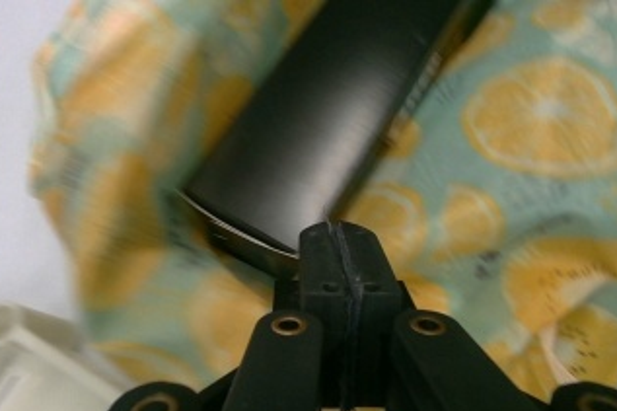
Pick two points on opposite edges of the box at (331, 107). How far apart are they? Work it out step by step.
True size: about 4.9 cm
Edge pixels: (276, 65), (382, 145)
Size in the image = sqrt((382 - 276)^2 + (145 - 65)^2) = 133 px
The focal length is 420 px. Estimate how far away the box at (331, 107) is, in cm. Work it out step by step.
Depth = focal length * true size / size in the image = 420 * 4.9 / 133 = 15.5 cm
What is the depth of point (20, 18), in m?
0.263
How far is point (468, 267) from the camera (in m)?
0.130
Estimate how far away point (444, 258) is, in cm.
13.1
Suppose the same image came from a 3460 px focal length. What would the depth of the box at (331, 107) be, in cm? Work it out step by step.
Depth = focal length * true size / size in the image = 3460 * 4.9 / 133 = 127.5 cm
